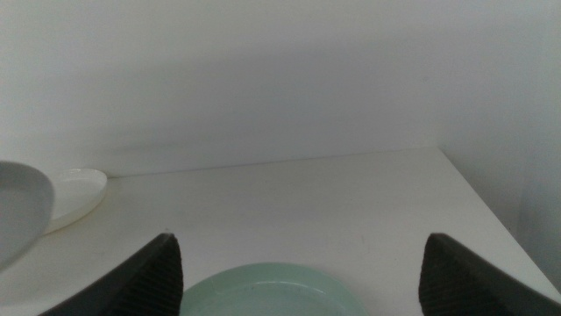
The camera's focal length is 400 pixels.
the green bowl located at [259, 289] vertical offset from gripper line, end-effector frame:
177 mm down
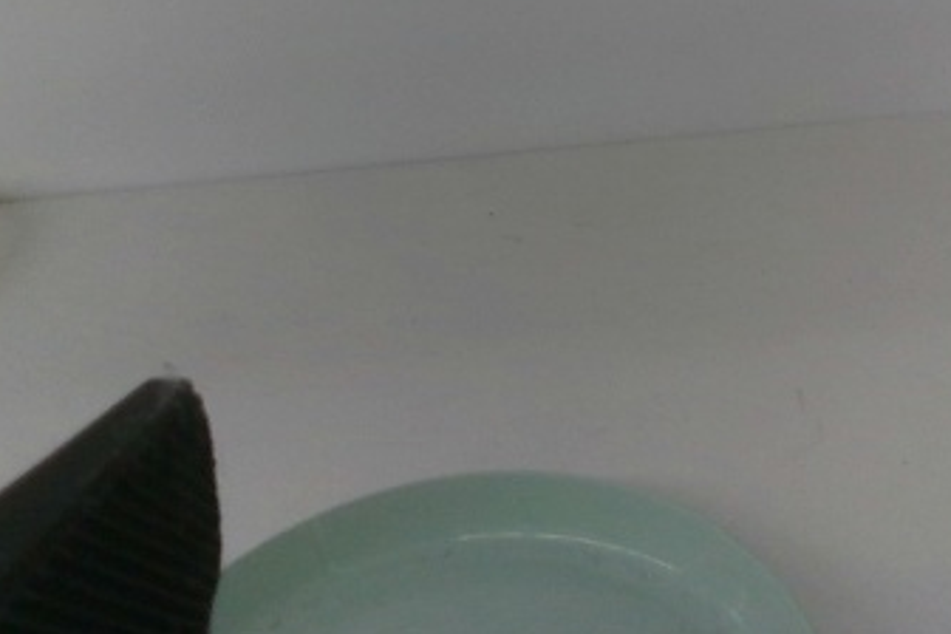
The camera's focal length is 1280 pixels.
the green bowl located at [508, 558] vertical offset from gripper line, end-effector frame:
177 mm down
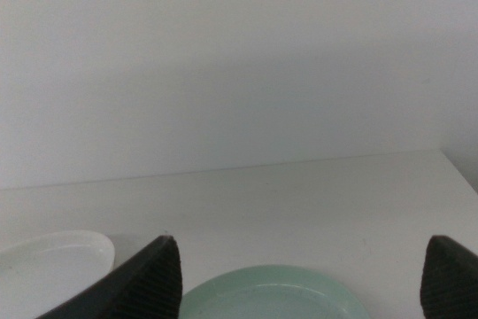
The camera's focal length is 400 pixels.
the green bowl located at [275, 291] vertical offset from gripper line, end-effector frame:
177 mm down
